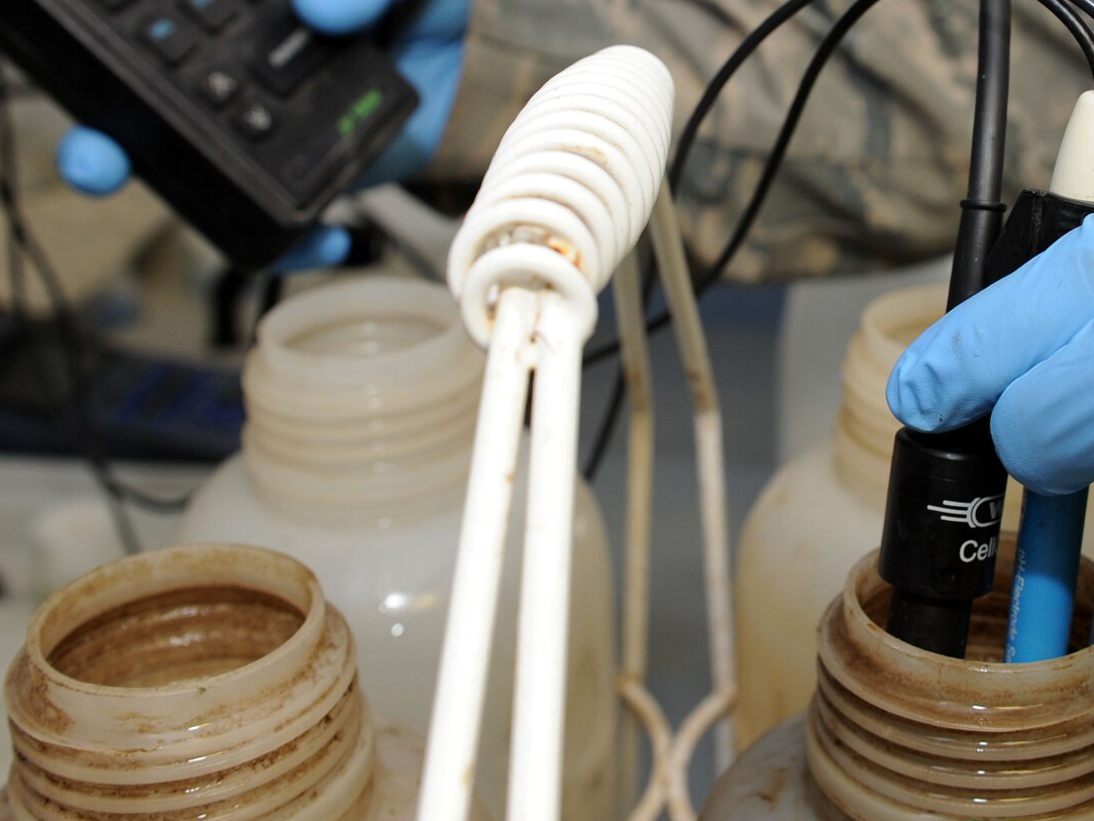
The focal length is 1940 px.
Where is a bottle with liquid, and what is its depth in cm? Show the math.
Position in the image: (194, 759)
Endpoints: (12, 767), (480, 812)
Apparent size = sqrt((480 - 12)^2 + (812 - 767)^2) = 470 px
Actual size: about 8.1 cm
Depth = focal length * actual size / apparent size = 1940 * 8.1 / 470 = 33.4 cm
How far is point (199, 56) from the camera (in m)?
0.563
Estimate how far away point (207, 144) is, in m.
0.545
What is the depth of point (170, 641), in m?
0.366
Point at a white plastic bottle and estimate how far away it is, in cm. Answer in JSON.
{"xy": [398, 521], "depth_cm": 44.4}
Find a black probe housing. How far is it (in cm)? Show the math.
Position in the image: (957, 481)
Endpoints: (908, 642), (1037, 190)
Apparent size = sqrt((1037 - 908)^2 + (642 - 190)^2) = 470 px
Actual size: about 8.3 cm
Depth = focal length * actual size / apparent size = 1940 * 8.3 / 470 = 34.3 cm
